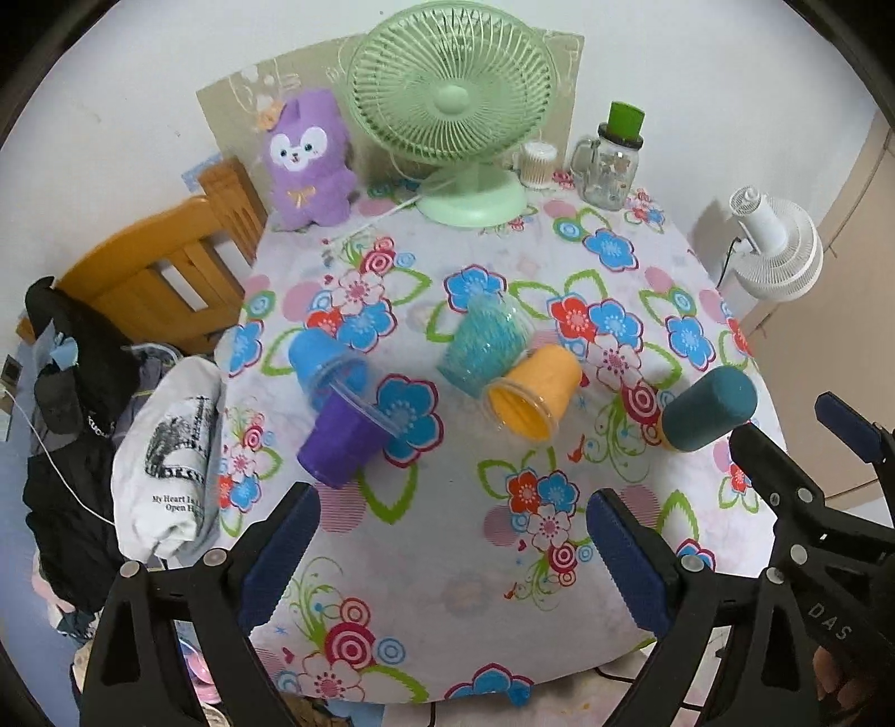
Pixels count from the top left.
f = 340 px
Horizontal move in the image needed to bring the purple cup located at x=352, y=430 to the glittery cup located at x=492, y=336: right.
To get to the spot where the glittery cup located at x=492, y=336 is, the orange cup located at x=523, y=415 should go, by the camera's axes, 3 centimeters left, 7 centimeters up and 1 centimeter back.
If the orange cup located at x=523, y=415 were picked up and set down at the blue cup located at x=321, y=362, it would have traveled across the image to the left.
